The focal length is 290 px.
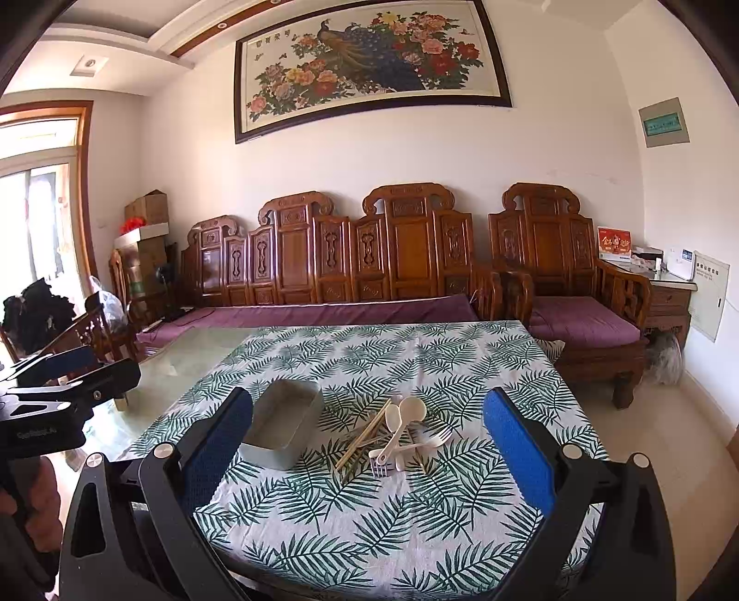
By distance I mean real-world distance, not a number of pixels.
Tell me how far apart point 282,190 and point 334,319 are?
95.1 cm

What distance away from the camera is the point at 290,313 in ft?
5.018

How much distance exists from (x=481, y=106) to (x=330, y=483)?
6.081ft

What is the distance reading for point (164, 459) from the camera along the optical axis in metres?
0.061

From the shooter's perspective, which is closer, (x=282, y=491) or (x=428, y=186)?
(x=282, y=491)

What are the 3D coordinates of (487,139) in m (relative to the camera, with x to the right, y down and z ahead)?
(0.692, -0.994, 1.315)

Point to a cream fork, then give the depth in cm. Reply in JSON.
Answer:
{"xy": [432, 439], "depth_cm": 45.8}

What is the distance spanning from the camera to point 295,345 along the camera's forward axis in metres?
0.891

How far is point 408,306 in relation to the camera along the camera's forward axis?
1.427 m

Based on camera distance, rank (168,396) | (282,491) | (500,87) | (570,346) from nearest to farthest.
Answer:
(282,491), (168,396), (570,346), (500,87)

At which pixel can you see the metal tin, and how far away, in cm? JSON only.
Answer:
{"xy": [281, 428], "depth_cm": 51.9}

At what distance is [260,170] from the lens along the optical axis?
1.630 metres

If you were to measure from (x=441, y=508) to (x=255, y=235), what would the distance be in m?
1.824

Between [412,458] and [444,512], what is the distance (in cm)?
12.0

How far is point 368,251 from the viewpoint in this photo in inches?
62.57

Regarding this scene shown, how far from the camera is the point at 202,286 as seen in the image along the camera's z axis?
6.149ft

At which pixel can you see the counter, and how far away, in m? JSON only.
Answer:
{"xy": [379, 532], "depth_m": 0.298}

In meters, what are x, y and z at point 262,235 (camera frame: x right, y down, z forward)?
(-0.686, -0.502, 1.722)

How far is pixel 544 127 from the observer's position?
1.195m

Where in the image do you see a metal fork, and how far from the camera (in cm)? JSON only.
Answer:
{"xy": [379, 468], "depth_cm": 41.2}

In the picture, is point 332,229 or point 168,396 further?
point 332,229
